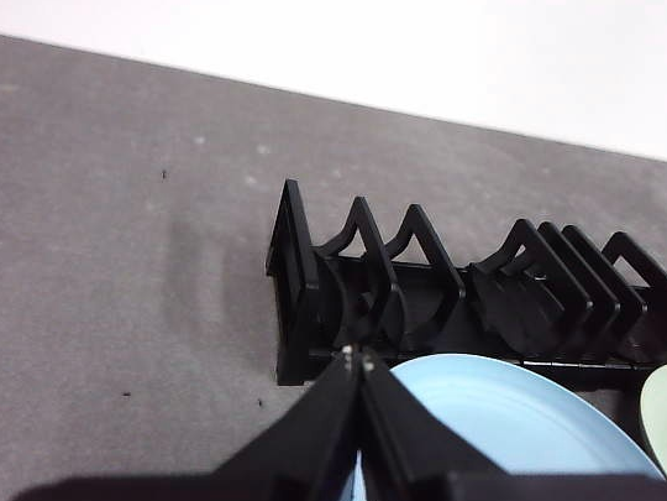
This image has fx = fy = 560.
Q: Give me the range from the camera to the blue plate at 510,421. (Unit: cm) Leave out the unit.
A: 36.7
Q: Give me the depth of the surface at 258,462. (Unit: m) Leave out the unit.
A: 0.082
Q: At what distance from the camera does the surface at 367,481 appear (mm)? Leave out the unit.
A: 109
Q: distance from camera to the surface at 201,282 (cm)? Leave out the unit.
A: 40.6
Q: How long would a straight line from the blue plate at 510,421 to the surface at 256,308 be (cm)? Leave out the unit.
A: 18.9
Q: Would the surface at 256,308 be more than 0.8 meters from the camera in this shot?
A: No.
